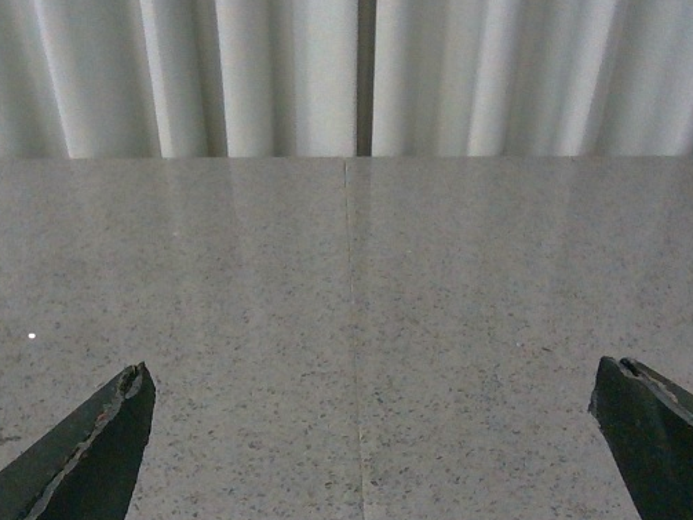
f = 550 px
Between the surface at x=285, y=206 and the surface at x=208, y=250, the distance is 0.107 m.
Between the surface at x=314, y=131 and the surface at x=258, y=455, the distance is 0.475 m.
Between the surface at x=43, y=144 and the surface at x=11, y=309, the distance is 0.395 m.
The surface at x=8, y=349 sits 0.341 m from the camera.
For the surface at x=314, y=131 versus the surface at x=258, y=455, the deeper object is the surface at x=314, y=131.
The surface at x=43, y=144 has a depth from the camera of 0.690 m.
